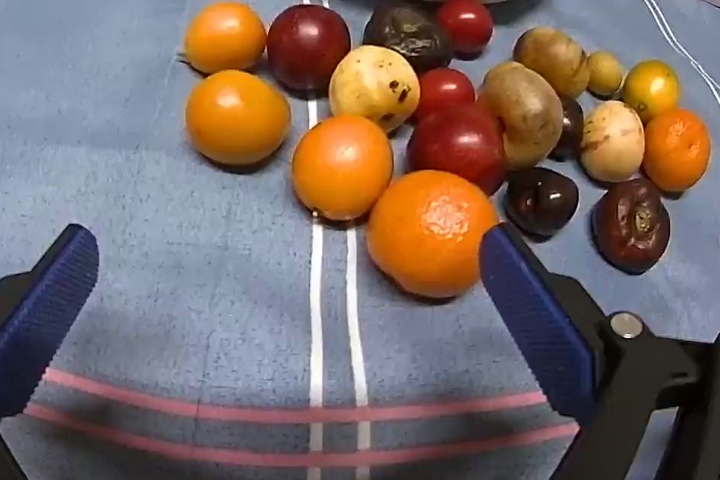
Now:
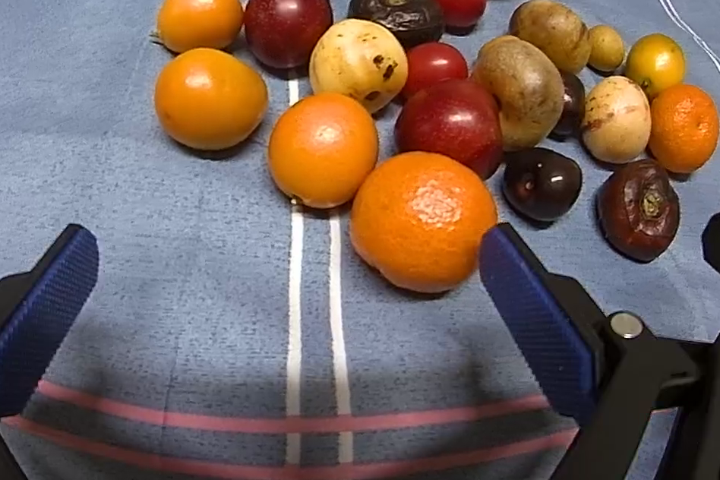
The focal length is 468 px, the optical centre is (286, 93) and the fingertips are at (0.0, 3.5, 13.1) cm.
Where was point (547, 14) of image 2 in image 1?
[549, 42]
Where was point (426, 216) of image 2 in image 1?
[438, 227]
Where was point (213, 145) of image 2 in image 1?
[240, 160]
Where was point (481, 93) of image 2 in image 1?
[487, 116]
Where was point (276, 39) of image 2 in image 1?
[298, 62]
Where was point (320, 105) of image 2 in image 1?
[340, 126]
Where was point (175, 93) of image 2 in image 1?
[205, 112]
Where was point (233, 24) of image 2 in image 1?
[257, 47]
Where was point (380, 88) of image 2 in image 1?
[395, 110]
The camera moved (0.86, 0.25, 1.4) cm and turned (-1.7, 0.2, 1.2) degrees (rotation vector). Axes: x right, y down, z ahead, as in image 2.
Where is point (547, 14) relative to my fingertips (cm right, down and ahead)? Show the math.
Same point in image 1: (549, 42)
Lens distortion: too large to triangulate
Estimated depth ≈ 19.4 cm
Right of the camera ≈ 12.3 cm
Down from the camera ≈ -3.7 cm
Offset = (right, down, depth) − fingertips = (12.3, -3.7, 19.4) − (0.0, 3.5, 13.1) = (12.3, -7.2, 6.3) cm
Between the fingers? no
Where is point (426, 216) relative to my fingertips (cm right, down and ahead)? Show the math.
Same point in image 1: (438, 227)
Lens distortion: too large to triangulate
Estimated depth ≈ 12.1 cm
Right of the camera ≈ 3.8 cm
Down from the camera ≈ 3.4 cm
Offset = (right, down, depth) − fingertips = (3.8, 3.4, 12.1) − (0.0, 3.5, 13.1) = (3.8, -0.1, -1.0) cm
Between the fingers? maybe
